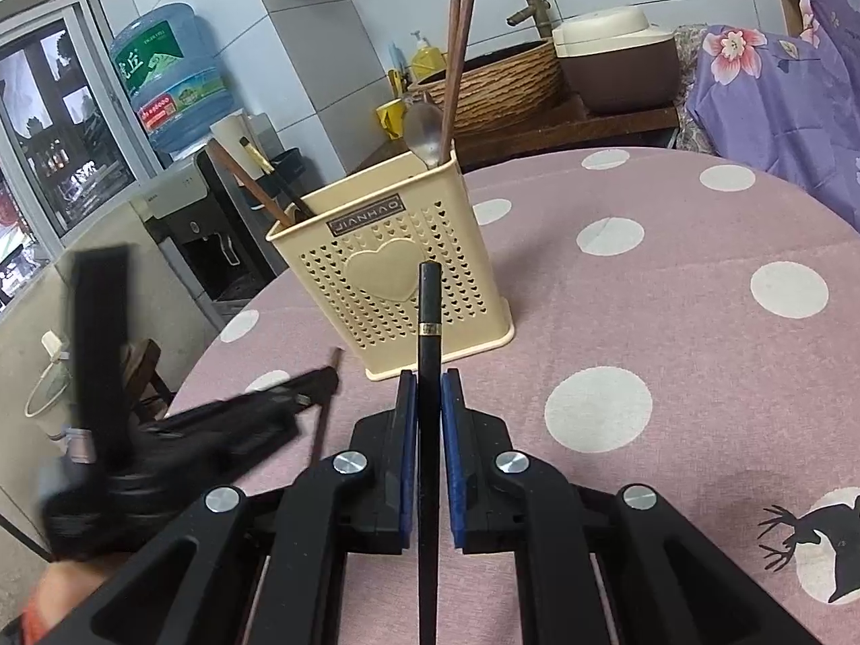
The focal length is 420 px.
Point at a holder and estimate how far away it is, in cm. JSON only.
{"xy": [394, 273], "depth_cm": 29.1}
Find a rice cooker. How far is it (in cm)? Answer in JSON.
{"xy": [616, 51], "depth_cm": 57.1}
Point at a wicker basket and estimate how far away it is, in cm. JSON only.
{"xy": [495, 78], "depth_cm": 75.4}
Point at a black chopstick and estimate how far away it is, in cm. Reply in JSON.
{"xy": [427, 314], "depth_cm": 13.9}
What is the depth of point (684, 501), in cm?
16.6
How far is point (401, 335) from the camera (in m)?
0.33
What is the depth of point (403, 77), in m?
1.18
